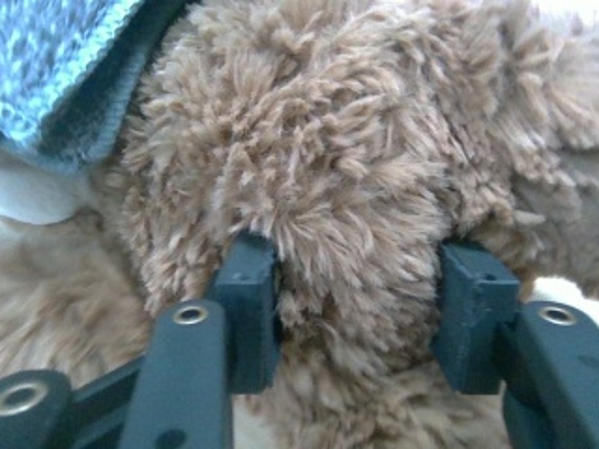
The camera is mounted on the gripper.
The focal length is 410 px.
Question: Between the point at (x=502, y=283) and the point at (x=571, y=144), how far is it? Measure in millimetres.
Answer: around 30 mm

Question: What's the depth of the point at (x=425, y=380) in this frame? Measure in millimetres.
Answer: around 86 mm

Question: How far away from the viewer does the point at (x=176, y=296) sit? Measure in millimetres.
Answer: around 98 mm

Question: Can you measure the point at (x=425, y=380) to the bear near (x=358, y=246)? Measure in millimetres.
Answer: around 34 mm

Question: From this vantage point, how far off is the point at (x=502, y=283)? Measure in millimetres.
Answer: around 70 mm

Question: Give me the range from the camera to the bear near (x=358, y=246). Measure in millimetres.
Answer: around 80 mm

